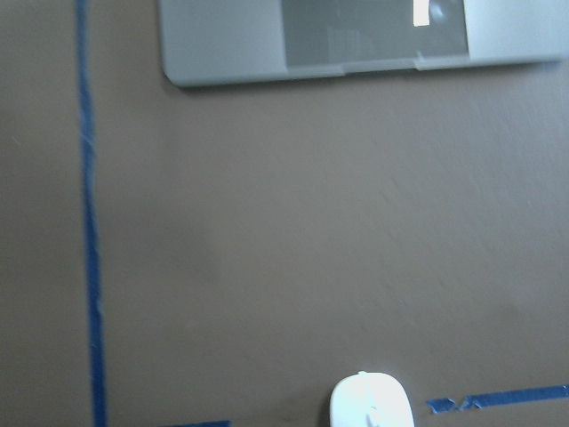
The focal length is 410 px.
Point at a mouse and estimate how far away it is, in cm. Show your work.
Pixel: (368, 399)
Edge pixels: (331, 398), (407, 398)
Size in the image = 407 − 331 = 76 px
True size ≈ 5.1 cm
Depth = focal length × true size / size in the image = 410 × 5.1 / 76 = 27.5 cm
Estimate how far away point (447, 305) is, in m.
0.28
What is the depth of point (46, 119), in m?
0.27
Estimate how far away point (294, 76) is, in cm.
27.6
